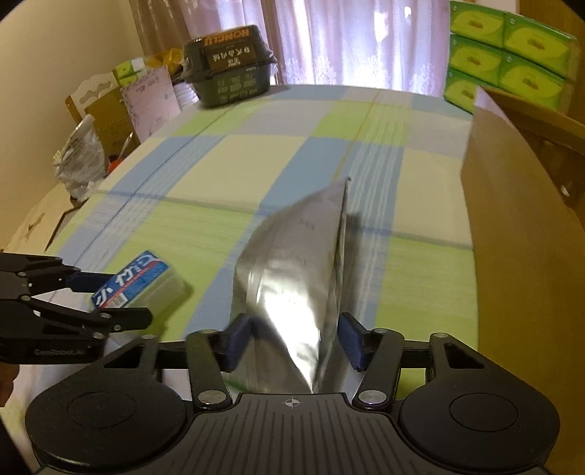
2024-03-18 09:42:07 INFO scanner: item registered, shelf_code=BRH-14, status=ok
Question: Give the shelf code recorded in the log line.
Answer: The shelf code is BRH-14.

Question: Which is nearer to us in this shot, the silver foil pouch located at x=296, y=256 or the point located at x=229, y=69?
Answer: The silver foil pouch

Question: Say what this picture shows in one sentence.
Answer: Black gripper fingers are close to a shiny silver packet on a striped tabletop, with boxes and other items around it.

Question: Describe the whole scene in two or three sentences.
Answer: A table with pale blue, cream and green stripes holds a shiny silver packet near the middle, with black gripper parts in front of it. A large brown box stands on the right, and another black gripper on the left is by a small pale item with a blue patch. Green boxes, a dark container and part of a person can be seen toward the back.

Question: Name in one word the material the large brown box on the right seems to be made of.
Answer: Cardboard

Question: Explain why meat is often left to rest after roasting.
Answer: Resting helps the meat hold on to more of its juices when it is cut.

